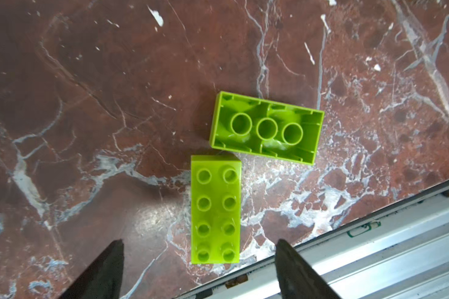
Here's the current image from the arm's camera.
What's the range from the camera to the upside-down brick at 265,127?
0.128m
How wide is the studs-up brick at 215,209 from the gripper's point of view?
0.031m
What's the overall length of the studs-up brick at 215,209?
0.066m
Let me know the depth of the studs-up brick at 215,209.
0.128m
